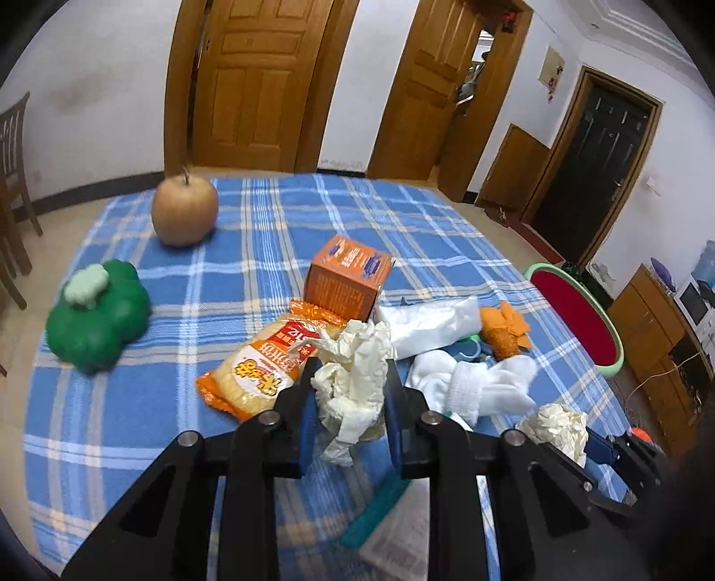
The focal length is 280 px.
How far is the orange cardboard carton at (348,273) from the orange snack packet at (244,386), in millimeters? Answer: Around 93 millimeters.
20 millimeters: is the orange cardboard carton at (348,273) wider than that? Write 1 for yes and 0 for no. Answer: 1
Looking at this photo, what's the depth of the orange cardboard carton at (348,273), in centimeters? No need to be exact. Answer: About 17 centimeters.
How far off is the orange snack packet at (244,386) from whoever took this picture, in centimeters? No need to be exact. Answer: 13 centimeters, roughly.
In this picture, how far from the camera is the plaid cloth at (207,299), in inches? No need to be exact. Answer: I'd say 7 inches.
